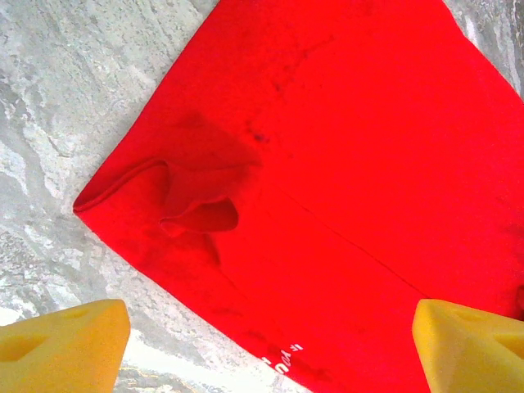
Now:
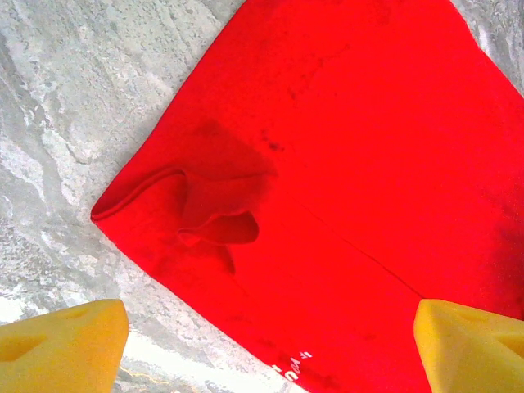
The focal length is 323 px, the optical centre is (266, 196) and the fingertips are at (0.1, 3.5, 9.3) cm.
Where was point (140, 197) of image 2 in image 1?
[122, 189]
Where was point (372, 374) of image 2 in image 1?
[366, 368]
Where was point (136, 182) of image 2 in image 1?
[118, 173]
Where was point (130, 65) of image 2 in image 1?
[112, 59]
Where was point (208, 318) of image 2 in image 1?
[196, 310]
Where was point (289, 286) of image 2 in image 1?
[278, 278]
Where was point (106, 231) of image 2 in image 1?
[88, 223]
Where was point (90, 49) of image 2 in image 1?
[70, 42]
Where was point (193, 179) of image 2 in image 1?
[175, 170]
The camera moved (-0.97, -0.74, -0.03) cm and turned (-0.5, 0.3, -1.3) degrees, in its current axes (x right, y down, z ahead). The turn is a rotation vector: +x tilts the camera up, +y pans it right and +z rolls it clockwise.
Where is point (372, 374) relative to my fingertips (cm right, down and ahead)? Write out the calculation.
Same point in image 1: (366, 368)
Lens distortion: small
Without the rotation = (366, 368) rotated by (0.5, -0.3, 1.3) degrees = (360, 366)
Parallax in x = 360 - 372 = -12 px
Pixels from centre = 360 - 266 = 94 px
Depth = (focal length * move right - pixels from centre * move ahead) / parallax = (323 * (-0.97) - 94 * (-0.03)) / (-12) = (-313.31 - (-2.82)) / (-12) = -310.49 / (-12) = 25.9 cm
Right of the camera ~ 8.7 cm
Down from the camera ~ 14.5 cm
Offset = (right, down, depth) - fingertips = (8.7, 14.5, 25.9) - (0.1, 3.5, 9.3) = (8.6, 11.0, 16.6) cm
Is that point where the fingertips would close? no
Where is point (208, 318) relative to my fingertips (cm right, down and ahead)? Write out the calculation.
Same point in image 1: (196, 310)
Lens distortion: small
Without the rotation = (196, 310) rotated by (0.5, -0.3, 1.3) degrees = (192, 305)
Parallax in x = 192 - 208 = -16 px
Pixels from centre = 192 - 266 = -74 px
Depth = (focal length * move right - pixels from centre * move ahead) / parallax = (323 * (-0.97) - (-74) * (-0.03)) / (-16) = (-313.31 - 2.22) / (-16) = -315.53 / (-16) = 19.7 cm
Right of the camera = (x - centre x) * depth / focal length = (208 - 266) * 19.7 / 323 = -3.5 cm
Down from the camera = (y - centre y) * depth / focal length = (318 - 196) * 19.7 / 323 = 7.4 cm
Offset = (right, down, depth) - fingertips = (-3.5, 7.4, 19.7) - (0.1, 3.5, 9.3) = (-3.6, 3.9, 10.4) cm
Is that point where the fingertips would close? no
